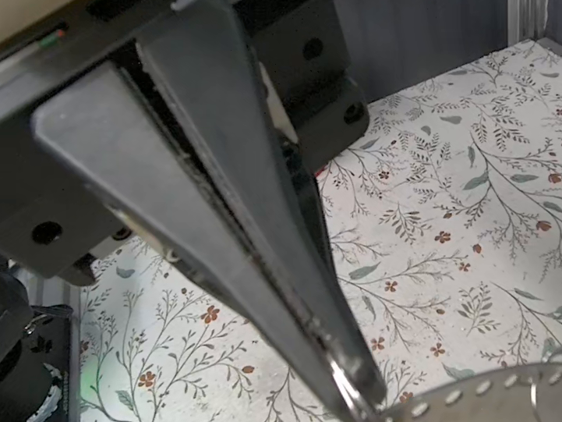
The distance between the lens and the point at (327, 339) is 0.09m.
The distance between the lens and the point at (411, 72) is 0.80m.
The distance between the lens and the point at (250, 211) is 0.10m.
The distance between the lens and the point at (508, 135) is 0.63m.
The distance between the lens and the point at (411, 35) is 0.77m.
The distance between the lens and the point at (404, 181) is 0.62m.
